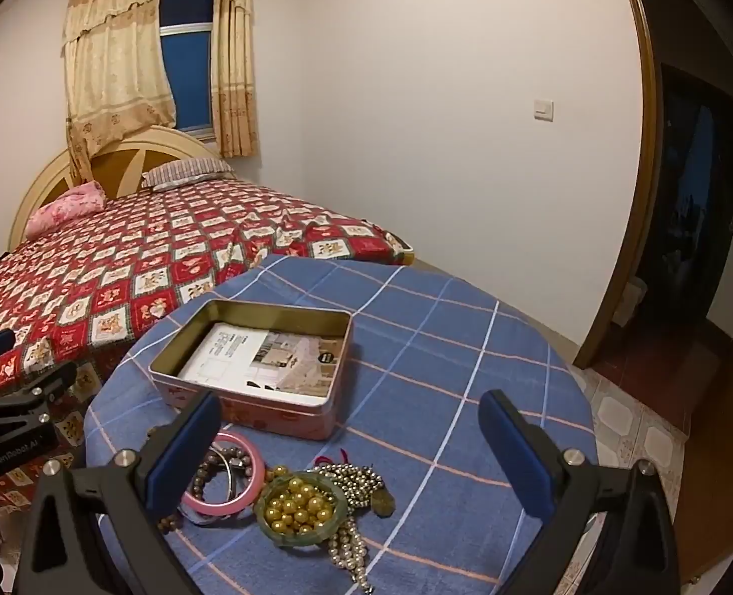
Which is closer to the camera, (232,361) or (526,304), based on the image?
(232,361)

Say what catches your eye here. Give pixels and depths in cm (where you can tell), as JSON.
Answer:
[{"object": "pink bangle", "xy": [251, 490]}, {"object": "tiled floor", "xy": [627, 414]}, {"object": "red patterned cover", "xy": [121, 274], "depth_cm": 51.9}, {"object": "dark doorway", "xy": [688, 204]}, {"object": "blue checked cloth", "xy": [457, 364], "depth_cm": 35.5}, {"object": "open pink metal tin", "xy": [277, 417], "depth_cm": 25.0}]

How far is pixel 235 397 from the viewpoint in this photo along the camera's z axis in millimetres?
247

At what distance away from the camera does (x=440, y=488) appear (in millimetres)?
218

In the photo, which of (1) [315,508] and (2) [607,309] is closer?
(1) [315,508]

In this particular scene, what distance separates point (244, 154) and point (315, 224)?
1815mm

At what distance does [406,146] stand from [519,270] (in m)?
0.93

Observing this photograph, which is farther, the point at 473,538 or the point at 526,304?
the point at 526,304

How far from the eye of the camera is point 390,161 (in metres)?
1.74

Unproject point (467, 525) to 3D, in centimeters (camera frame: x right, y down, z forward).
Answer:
(8.3, 17.8, 18.3)

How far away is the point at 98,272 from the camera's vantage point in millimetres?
544

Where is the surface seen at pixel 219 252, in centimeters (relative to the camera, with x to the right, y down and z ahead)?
(-31.7, -9.9, 60.7)

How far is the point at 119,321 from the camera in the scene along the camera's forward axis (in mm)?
406

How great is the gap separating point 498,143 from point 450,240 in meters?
0.59

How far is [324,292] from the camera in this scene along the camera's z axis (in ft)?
1.60

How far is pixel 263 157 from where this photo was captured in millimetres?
2294

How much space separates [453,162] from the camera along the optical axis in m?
1.41

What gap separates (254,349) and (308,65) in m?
2.56
